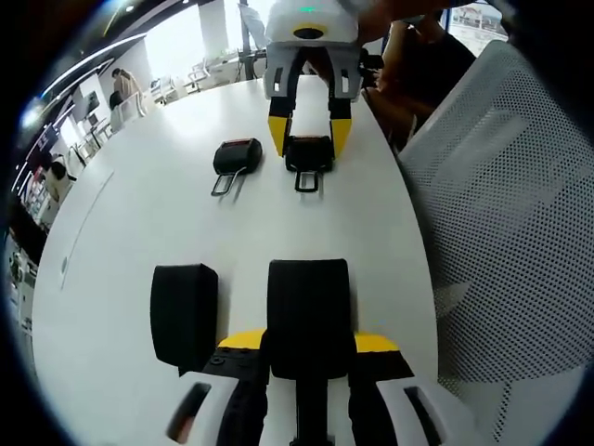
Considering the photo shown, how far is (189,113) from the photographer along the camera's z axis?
0.34m

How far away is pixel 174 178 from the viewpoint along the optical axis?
0.654 feet

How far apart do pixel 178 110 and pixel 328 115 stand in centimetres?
44.7

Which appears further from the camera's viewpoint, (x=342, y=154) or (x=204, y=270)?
(x=342, y=154)

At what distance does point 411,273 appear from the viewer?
13.6cm

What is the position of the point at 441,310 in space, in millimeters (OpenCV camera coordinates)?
(116, 64, 132)

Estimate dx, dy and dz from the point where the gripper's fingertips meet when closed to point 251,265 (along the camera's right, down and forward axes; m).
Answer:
(-0.044, -0.037, 0.026)

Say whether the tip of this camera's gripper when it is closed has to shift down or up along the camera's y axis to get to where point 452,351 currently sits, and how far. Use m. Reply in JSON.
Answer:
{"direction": "down", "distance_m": 0.036}

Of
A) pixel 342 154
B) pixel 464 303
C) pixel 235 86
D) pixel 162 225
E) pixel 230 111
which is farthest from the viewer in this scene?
pixel 235 86

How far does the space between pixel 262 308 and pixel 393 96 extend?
727 mm

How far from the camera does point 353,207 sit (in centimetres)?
16.9

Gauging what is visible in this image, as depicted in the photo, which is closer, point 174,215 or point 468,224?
point 468,224

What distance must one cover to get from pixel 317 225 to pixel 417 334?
4.56 inches

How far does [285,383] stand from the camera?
0.10 meters

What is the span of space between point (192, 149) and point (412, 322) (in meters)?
0.33

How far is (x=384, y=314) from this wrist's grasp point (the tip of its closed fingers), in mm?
52

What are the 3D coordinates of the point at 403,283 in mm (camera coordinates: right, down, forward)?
(73, 36, 133)

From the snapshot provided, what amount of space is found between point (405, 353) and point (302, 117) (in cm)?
32.1

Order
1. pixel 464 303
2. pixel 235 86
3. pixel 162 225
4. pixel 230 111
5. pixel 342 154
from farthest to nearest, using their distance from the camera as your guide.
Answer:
pixel 235 86
pixel 230 111
pixel 342 154
pixel 162 225
pixel 464 303

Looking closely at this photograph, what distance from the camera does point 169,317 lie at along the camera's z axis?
0.10m

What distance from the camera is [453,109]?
12.9 centimetres

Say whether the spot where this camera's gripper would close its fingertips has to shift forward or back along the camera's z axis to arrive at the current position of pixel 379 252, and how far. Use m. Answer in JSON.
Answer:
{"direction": "forward", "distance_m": 0.031}

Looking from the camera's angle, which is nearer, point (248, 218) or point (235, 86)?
point (248, 218)

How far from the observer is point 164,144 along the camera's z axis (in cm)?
26.0

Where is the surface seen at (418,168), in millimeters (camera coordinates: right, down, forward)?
(128, -78, 190)

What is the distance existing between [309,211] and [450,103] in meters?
0.20

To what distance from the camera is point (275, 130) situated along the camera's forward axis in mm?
182
